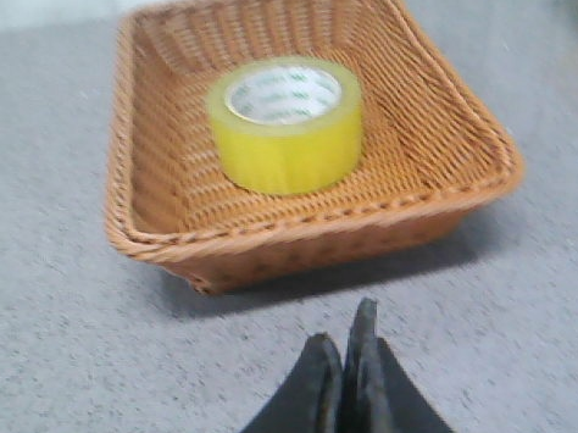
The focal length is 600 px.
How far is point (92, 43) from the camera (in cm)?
65.4
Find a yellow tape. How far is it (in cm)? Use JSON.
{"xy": [284, 112], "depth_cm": 48.2}
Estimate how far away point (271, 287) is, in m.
0.376
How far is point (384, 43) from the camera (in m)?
0.522
